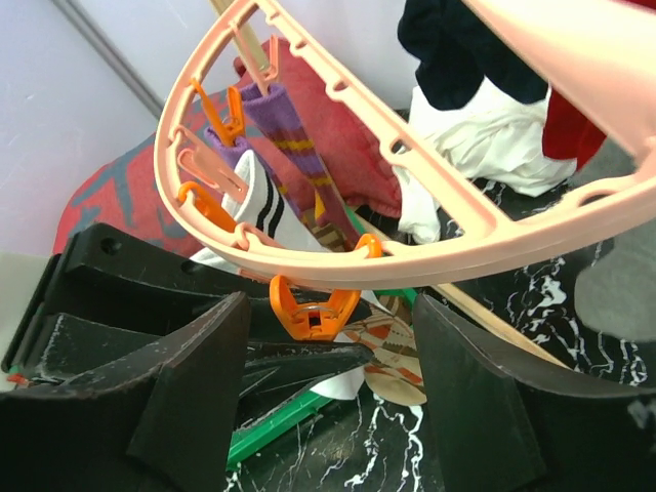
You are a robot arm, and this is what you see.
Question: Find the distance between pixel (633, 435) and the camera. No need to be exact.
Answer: 42 mm.

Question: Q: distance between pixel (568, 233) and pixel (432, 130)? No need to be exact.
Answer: 555 mm.

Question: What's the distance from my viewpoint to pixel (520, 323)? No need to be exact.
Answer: 483 mm.

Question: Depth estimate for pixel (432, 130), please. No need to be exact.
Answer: 622 mm.

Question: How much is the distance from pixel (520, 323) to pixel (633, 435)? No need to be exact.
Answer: 488 mm.

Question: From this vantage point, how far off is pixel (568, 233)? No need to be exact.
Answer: 106 mm.

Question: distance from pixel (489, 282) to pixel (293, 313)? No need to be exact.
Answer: 424 mm.

